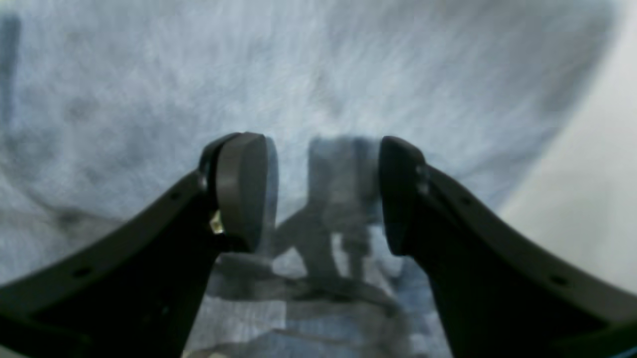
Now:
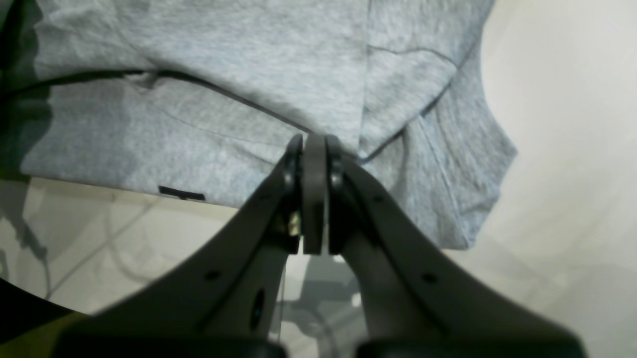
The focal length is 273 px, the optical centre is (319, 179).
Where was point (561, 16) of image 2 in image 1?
out of view
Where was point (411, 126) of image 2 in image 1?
moved
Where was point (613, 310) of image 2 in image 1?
out of view
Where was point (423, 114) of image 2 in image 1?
moved
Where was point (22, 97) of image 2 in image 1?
out of view
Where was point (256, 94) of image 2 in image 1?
moved
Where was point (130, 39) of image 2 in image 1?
out of view
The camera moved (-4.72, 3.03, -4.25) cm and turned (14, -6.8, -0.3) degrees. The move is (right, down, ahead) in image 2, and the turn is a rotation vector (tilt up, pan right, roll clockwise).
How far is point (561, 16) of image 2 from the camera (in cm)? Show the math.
Match in image 1: out of view, so can't triangulate
Depth by eye ≈ 8.4 cm
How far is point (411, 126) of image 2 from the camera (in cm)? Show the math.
Match in image 1: it moved, so can't triangulate
Depth by eye ≈ 8.3 cm
